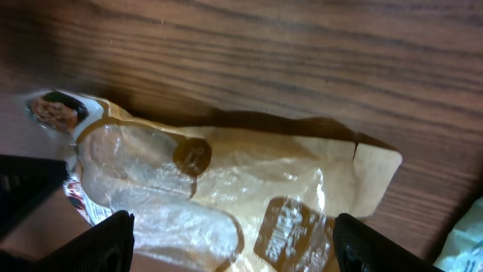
1. How far from the tips of my gripper is the packet at (234, 193)? (in cm) A rough figure will do. Tell me briefly.
approx 6 centimeters
